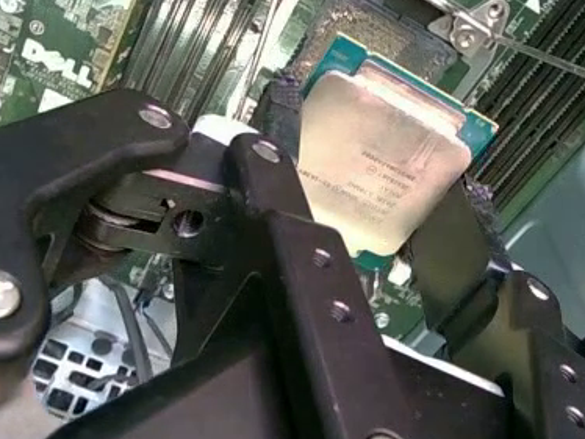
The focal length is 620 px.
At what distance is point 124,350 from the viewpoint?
1.111ft

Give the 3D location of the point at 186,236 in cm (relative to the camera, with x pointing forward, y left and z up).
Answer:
(10.6, 1.8, -0.3)

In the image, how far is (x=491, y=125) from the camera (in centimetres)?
14.3

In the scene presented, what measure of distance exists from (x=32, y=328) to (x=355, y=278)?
4.2 centimetres

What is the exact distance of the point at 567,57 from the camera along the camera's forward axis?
0.695ft

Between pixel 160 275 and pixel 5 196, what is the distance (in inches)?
8.74

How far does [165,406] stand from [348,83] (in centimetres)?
9.0

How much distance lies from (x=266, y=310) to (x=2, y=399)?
33 mm

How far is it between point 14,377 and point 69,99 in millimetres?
198

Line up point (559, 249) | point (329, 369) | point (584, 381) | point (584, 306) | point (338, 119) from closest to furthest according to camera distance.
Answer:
point (329, 369) < point (584, 381) < point (338, 119) < point (584, 306) < point (559, 249)

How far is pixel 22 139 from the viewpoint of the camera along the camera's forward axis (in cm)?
8.5

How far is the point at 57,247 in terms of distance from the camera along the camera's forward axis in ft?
0.30

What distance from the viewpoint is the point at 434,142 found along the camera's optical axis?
142 mm

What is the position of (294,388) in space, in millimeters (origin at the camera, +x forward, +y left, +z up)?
(70, 0, -19)

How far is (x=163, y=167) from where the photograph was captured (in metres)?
0.10

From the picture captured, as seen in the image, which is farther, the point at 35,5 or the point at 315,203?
the point at 35,5

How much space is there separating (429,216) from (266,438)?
9.9 centimetres

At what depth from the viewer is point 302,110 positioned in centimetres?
13.8

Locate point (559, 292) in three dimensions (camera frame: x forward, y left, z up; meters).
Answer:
(0.219, -0.096, -0.026)

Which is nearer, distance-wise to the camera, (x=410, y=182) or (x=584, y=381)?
(x=584, y=381)

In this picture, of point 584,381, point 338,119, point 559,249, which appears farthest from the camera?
point 559,249

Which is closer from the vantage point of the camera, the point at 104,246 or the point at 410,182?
the point at 104,246

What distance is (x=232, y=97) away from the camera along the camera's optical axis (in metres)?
0.23
